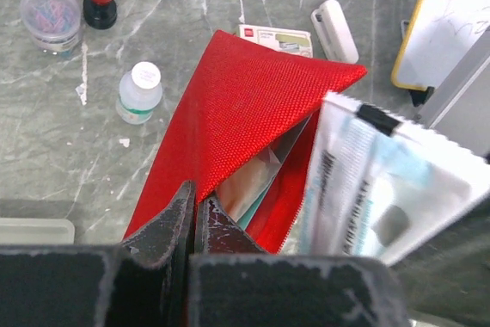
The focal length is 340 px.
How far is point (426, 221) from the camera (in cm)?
9.5
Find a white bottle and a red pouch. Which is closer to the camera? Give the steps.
White bottle: at (141, 91), depth ≈ 33.5 cm
Red pouch: at (250, 91), depth ≈ 14.7 cm
Compare the depths: 14.7 < 33.5
Answer: red pouch
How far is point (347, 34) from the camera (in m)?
0.507
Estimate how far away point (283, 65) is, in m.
0.151
